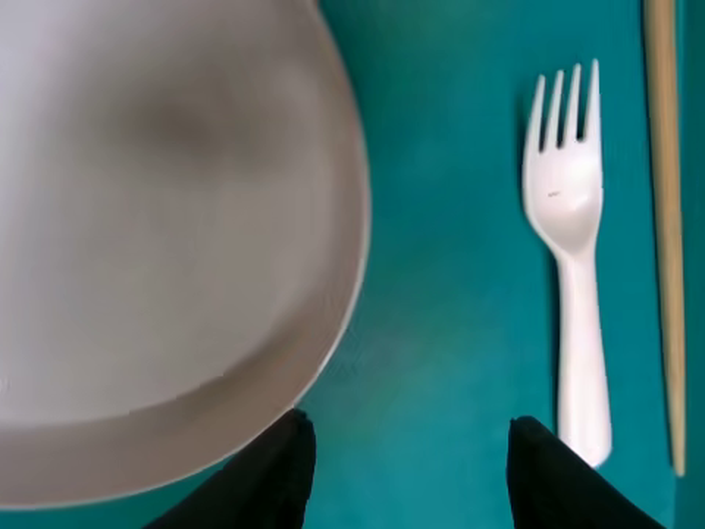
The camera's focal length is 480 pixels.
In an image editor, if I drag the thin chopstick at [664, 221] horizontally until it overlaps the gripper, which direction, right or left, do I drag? Left
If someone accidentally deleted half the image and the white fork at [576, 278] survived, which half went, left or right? Left
